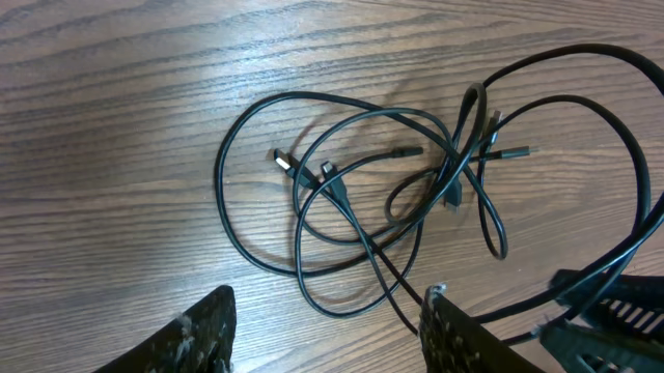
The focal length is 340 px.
I need the distance from the fingertips to the small plug at <288, 164>. I need it in cm.
16.7
